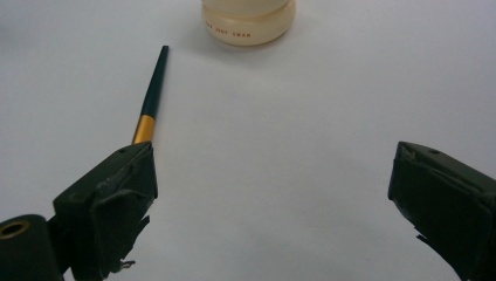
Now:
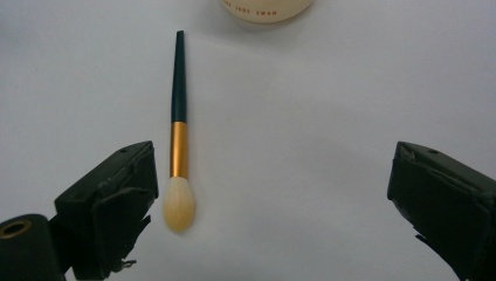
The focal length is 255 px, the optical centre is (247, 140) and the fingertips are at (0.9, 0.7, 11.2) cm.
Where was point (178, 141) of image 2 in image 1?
[142, 133]
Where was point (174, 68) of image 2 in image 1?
[153, 73]
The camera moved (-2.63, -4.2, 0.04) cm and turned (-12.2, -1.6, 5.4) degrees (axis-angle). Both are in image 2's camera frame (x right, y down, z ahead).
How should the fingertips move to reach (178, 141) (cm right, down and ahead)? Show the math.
Same point in image 1: (142, 133)
Lens distortion: small
Without the rotation = (142, 133) rotated by (12.2, 1.6, -5.4) degrees = (145, 88)
Shift in y = 88 − 141 = -53 px
Pixels from centre = 88 − 140 = -52 px
Depth = (focal length × move down − pixels from centre × move ahead) ÷ shift = (255 × (-4.2) − (-52) × 0.04) ÷ (-53) = (-1071 − (-2.08)) ÷ (-53) = -1068.92 ÷ (-53) = 20.2 cm
Right of the camera = (x − centre x) × depth ÷ focal length = (178 − 247) × 20.2 ÷ 255 = -5.5 cm
Down from the camera = (y − centre y) × depth ÷ focal length = (141 − 140) × 20.2 ÷ 255 = 0.1 cm
Offset = (right, down, depth) − fingertips = (-5.5, 0.1, 20.2) − (0.9, 0.7, 11.2) = (-6.4, -0.6, 9.0) cm
Would the fingertips close on that exact spot? no
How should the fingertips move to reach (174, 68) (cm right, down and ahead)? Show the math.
Same point in image 1: (153, 73)
Lens distortion: small
Without the rotation = (153, 73) rotated by (12.2, 1.6, -5.4) degrees = (145, 22)
Shift in y = 22 − 68 = -46 px
Pixels from centre = 22 − 140 = -118 px
Depth = (focal length × move down − pixels from centre × move ahead) ÷ shift = (255 × (-4.2) − (-118) × 0.04) ÷ (-46) = (-1071 − (-4.72)) ÷ (-46) = -1066.28 ÷ (-46) = 23.2 cm
Right of the camera = (x − centre x) × depth ÷ focal length = (174 − 247) × 23.2 ÷ 255 = -6.6 cm
Down from the camera = (y − centre y) × depth ÷ focal length = (68 − 140) × 23.2 ÷ 255 = -6.6 cm
Offset = (right, down, depth) − fingertips = (-6.6, -6.6, 23.2) − (0.9, 0.7, 11.2) = (-7.5, -7.3, 12.0) cm
Would the fingertips close on that exact spot? no
